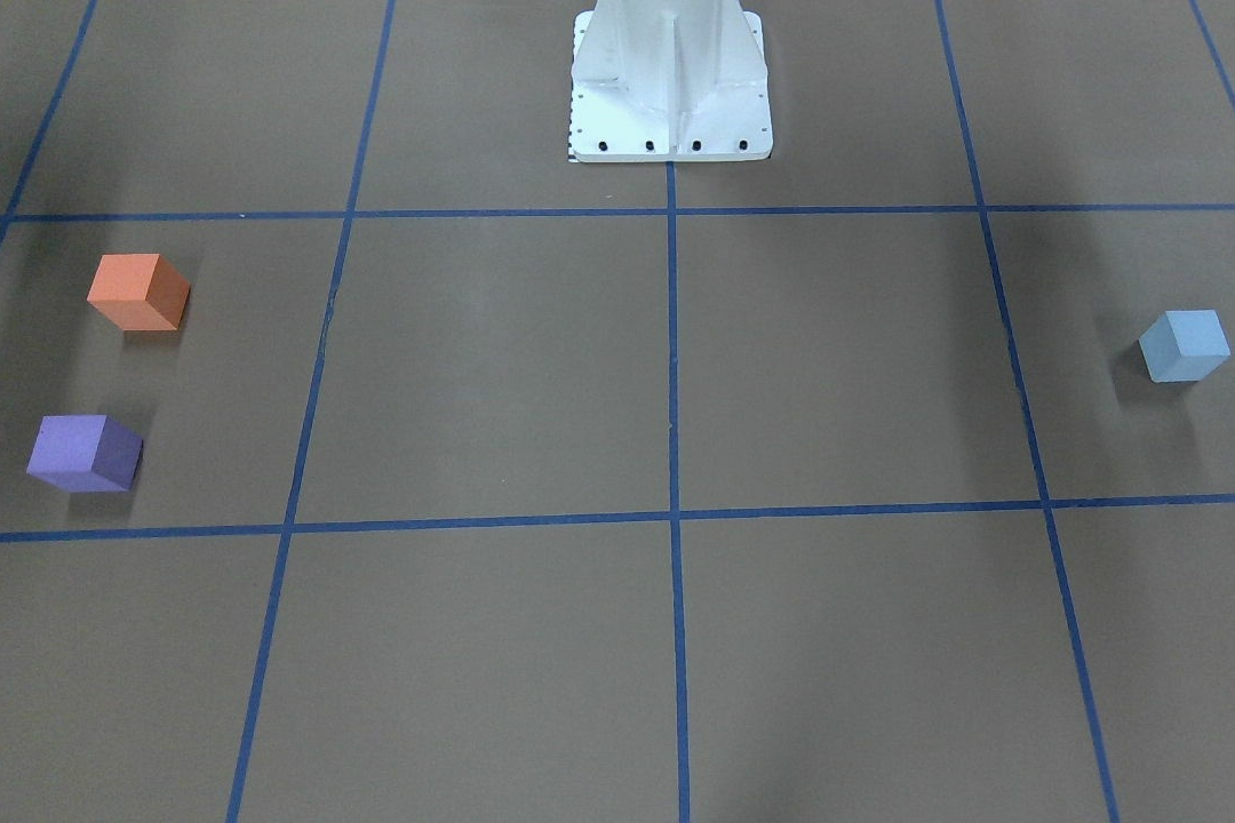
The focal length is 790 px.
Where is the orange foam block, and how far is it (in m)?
(134, 292), 0.842 m
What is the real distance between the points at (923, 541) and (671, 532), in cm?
26.6
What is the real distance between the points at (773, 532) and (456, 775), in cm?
37.7
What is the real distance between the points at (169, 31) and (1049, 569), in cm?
132.2
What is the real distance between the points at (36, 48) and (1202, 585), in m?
1.586
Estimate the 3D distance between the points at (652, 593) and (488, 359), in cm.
32.7
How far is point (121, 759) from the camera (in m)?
0.720
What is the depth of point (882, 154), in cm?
105.4
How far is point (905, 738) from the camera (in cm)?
75.3
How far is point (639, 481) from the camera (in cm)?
84.6
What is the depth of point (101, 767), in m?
0.713
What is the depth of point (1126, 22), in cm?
118.3
